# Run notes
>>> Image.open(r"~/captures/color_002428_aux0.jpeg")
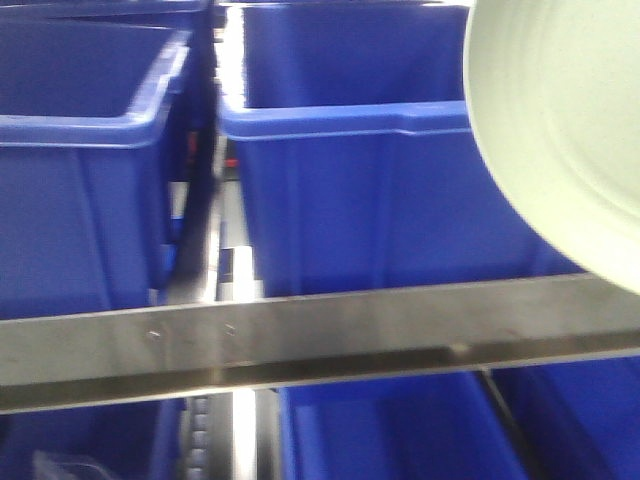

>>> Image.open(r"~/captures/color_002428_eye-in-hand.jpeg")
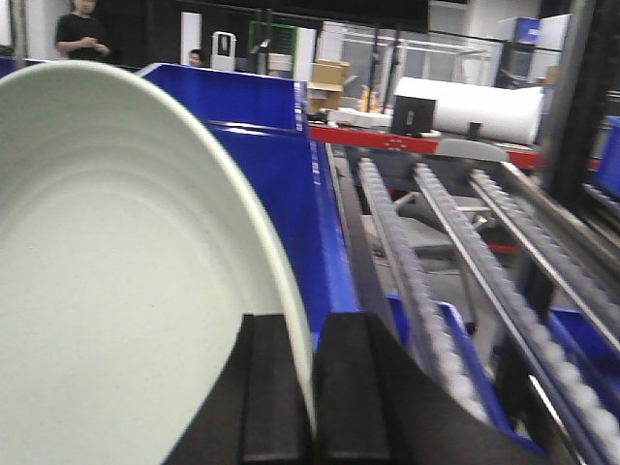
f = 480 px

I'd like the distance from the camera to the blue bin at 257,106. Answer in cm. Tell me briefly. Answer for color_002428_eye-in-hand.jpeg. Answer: Maybe 115.3 cm.
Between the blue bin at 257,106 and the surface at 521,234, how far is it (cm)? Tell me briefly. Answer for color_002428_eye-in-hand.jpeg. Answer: Straight line: 65.5 cm.
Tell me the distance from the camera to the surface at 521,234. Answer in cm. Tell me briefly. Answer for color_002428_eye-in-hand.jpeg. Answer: The surface at 521,234 sits about 98.2 cm away.
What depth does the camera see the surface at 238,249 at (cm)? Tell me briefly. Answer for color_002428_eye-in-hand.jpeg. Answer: Somewhere near 15.9 cm.
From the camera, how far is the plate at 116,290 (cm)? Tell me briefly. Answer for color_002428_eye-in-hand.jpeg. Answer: Roughly 18.5 cm from the viewpoint.
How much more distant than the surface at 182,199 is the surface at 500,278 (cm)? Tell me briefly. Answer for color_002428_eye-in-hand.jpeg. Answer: Close to 60.1 cm.
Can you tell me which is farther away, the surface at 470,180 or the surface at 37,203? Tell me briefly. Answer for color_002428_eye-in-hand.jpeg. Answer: I think the surface at 470,180.
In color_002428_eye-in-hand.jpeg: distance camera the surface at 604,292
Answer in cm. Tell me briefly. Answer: The surface at 604,292 sits about 74.2 cm away.
